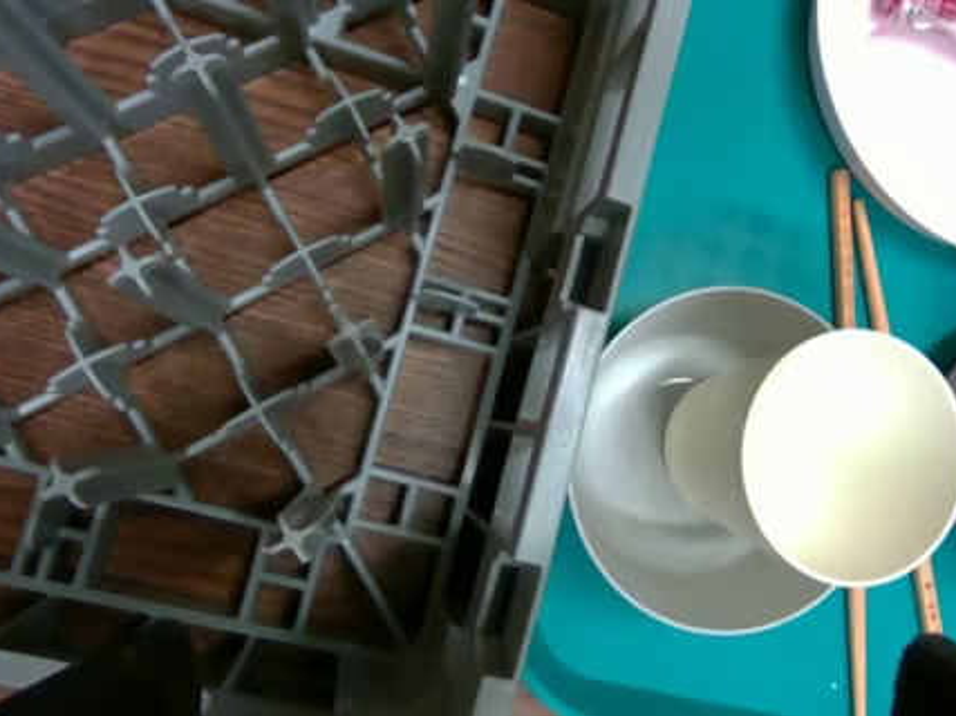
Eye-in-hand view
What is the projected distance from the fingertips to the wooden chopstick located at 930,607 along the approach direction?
174 mm
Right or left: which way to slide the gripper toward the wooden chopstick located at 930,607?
Right
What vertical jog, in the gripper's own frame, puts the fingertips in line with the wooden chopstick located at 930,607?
Down 146 mm
